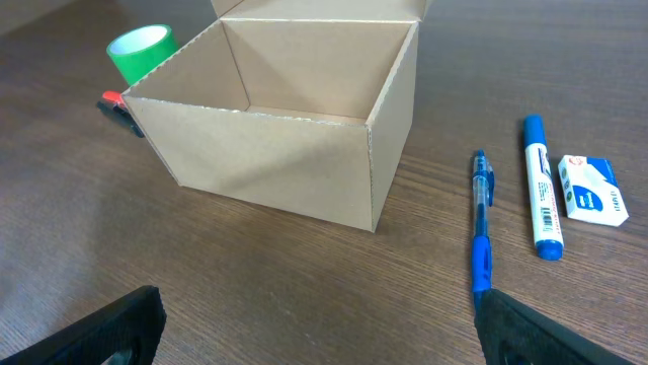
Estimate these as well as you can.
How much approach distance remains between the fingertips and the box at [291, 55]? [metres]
0.268 metres from the fingertips.
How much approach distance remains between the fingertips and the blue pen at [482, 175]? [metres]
0.168 metres from the fingertips.
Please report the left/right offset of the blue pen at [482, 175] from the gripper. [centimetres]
Roughly 12.7 centimetres right.
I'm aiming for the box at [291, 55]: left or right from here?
That's left.
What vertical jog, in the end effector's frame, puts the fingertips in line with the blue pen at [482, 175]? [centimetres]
It's 3.3 centimetres down.
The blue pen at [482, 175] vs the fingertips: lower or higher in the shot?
The blue pen at [482, 175] is higher in the shot.
